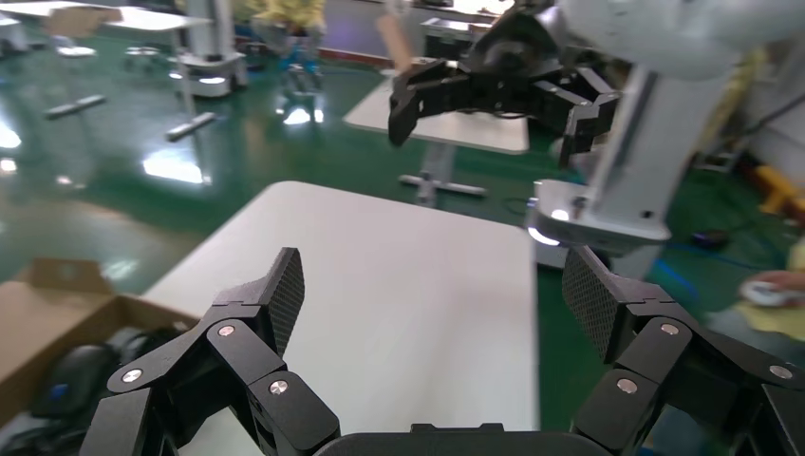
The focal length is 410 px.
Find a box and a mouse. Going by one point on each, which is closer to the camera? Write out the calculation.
Box: pixel (63, 309), depth ≈ 52.7 cm
Mouse: pixel (79, 372), depth ≈ 46.8 cm
Comparison: 46.8 < 52.7
Closer to the camera: mouse
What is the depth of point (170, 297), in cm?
63.6
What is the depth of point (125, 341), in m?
0.541
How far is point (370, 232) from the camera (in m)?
0.834
